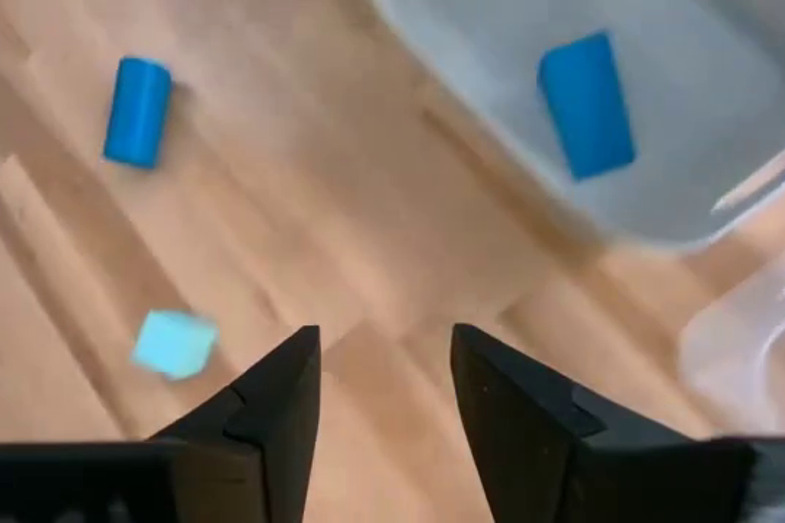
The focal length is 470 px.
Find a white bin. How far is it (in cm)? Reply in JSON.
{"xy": [708, 51], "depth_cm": 23.4}
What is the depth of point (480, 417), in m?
0.09
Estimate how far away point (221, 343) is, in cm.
28.4
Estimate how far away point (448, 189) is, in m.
0.26
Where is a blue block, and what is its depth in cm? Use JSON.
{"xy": [579, 79], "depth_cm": 23.4}
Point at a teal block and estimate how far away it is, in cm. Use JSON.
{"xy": [179, 336], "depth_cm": 26.3}
